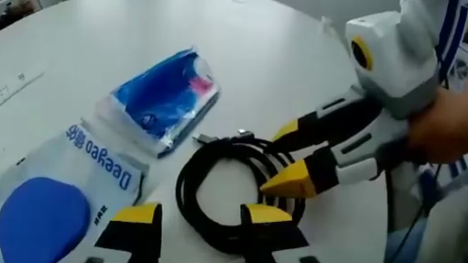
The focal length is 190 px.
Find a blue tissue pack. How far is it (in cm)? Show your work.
Pixel: (155, 109)
Opposite edges: (139, 74), (190, 130)
Span in the image = sqrt((190 - 139)**2 + (130 - 74)**2) = 76 px
Real span ~ 8.0 cm
Depth = focal length * real span / span in the image = 190 * 8.0 / 76 = 20.0 cm
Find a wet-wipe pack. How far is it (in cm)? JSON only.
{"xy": [107, 176], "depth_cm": 14.3}
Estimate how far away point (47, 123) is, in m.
0.174
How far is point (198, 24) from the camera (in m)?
0.440
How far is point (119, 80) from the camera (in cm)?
24.8
